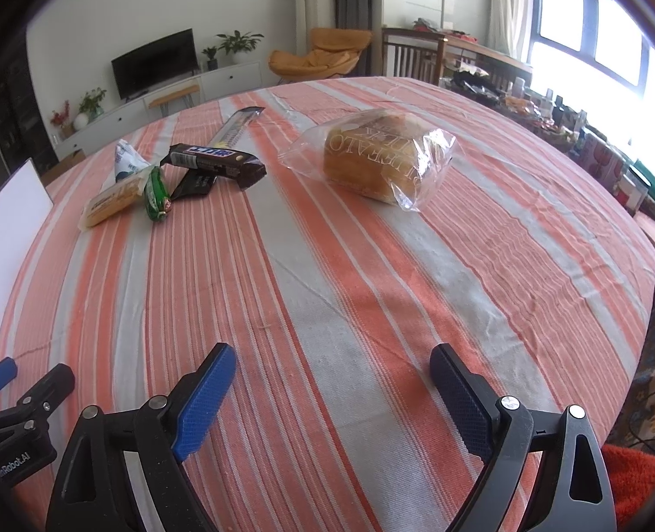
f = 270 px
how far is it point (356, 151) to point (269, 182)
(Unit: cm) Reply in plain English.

The Euclidean distance from point (356, 151) to point (269, 182) measures 8.3 cm.

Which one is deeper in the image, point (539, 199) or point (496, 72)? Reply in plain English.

Of point (496, 72) and point (539, 199), the one with the larger depth is point (496, 72).

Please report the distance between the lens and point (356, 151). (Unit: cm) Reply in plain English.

The distance between the camera and point (356, 151) comes out to 16.2 cm.

